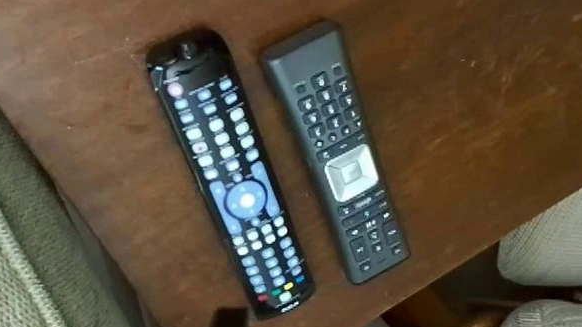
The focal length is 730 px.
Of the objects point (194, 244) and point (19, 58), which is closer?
point (19, 58)

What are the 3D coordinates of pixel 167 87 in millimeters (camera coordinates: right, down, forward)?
(-70, -42, 423)

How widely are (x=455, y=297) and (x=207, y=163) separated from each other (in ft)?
2.02

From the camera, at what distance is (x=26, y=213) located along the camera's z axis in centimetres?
40.5

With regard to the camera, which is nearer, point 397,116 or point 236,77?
point 236,77

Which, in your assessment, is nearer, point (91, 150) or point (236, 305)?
point (91, 150)

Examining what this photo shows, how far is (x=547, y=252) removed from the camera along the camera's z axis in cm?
84.3

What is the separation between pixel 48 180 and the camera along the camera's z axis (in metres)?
0.46

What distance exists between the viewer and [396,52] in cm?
49.5

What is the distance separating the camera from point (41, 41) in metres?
0.41

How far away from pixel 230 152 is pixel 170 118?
0.136 feet

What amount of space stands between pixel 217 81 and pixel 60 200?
12.7 centimetres

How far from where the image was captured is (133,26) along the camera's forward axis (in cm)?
42.9

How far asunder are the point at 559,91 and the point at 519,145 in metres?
0.05

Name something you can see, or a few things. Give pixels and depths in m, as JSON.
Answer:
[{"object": "dark grey remote", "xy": [337, 155], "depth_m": 0.479}, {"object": "brown side table", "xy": [517, 20], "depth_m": 0.518}]

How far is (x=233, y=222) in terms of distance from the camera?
469 mm

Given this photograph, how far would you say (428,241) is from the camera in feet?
1.87

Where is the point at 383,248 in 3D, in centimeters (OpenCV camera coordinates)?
(6.7, 6.2, 52.5)
